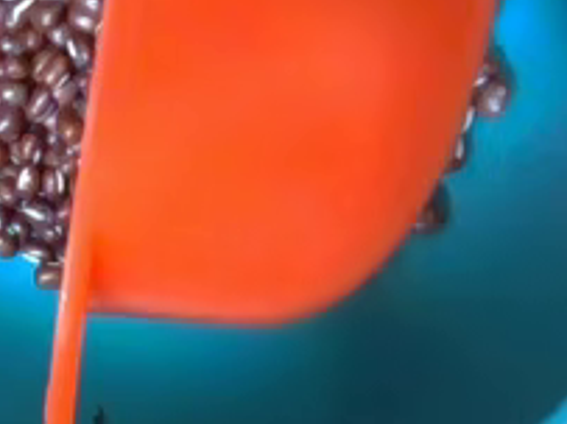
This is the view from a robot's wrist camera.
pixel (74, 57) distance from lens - 17.7 centimeters
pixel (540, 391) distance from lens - 13.0 centimeters
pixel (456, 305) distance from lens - 16.2 centimeters
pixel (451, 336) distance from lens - 15.9 centimeters
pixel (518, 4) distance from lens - 17.2 centimeters
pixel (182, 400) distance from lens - 17.6 centimeters
